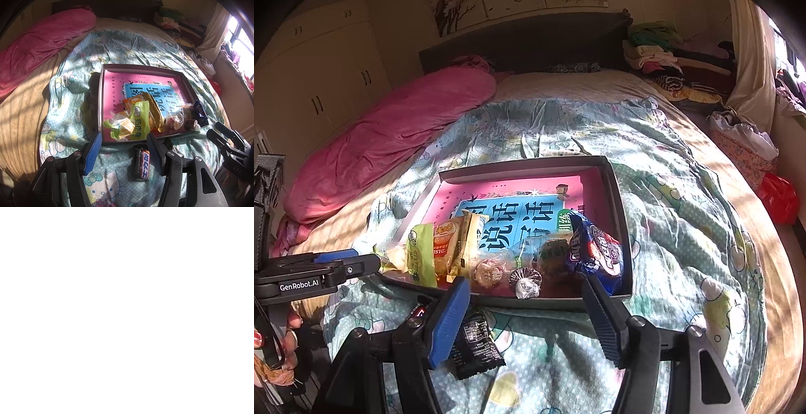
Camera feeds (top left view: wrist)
Operator: So how far away from us is the green packet at (x=140, y=122) in this picture?
[1] 18.0cm
[2] 37.2cm
Robot: [1] 18.0cm
Operator: I'd like the distance from the camera to the spot at pixel (x=74, y=122).
[1] 19.6cm
[2] 11.4cm
Robot: [1] 19.6cm
Operator: Guess how far the spot at pixel (x=194, y=145) is from the lens.
[1] 42.8cm
[2] 21.3cm
[3] 30.2cm
Robot: [2] 21.3cm
Operator: Quick sanity check: the blue cookie packet at (x=200, y=113) more than 50cm out from the camera?
[1] Yes
[2] No
Robot: [2] No
